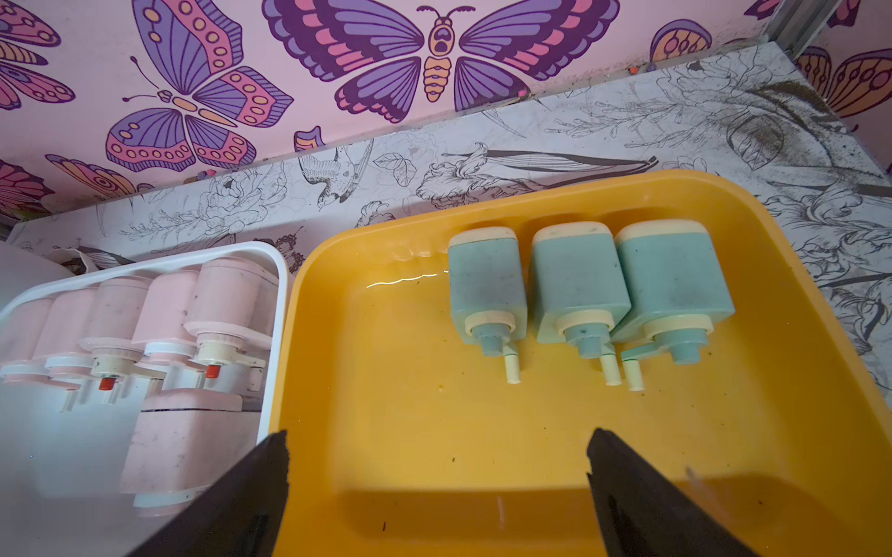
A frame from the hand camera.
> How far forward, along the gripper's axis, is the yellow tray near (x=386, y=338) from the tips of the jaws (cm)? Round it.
About 18 cm.
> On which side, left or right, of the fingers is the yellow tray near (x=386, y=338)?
Left.
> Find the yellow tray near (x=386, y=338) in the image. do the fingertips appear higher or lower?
Lower.
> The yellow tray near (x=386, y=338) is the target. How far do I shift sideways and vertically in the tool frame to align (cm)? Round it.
5 cm to the left and 10 cm down.
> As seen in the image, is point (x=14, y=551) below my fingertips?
Yes.
